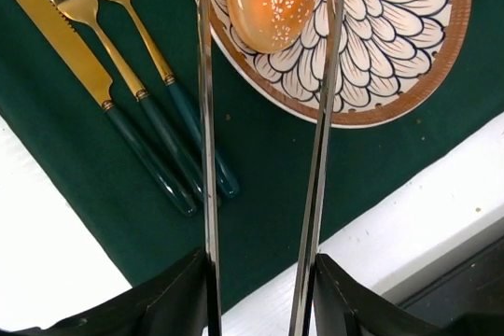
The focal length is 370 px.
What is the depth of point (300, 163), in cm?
26.6
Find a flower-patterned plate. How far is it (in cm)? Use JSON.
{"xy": [395, 54], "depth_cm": 27.4}
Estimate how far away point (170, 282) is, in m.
0.11
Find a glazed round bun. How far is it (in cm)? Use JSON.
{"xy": [270, 14], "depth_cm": 20.6}
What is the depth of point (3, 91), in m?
0.20
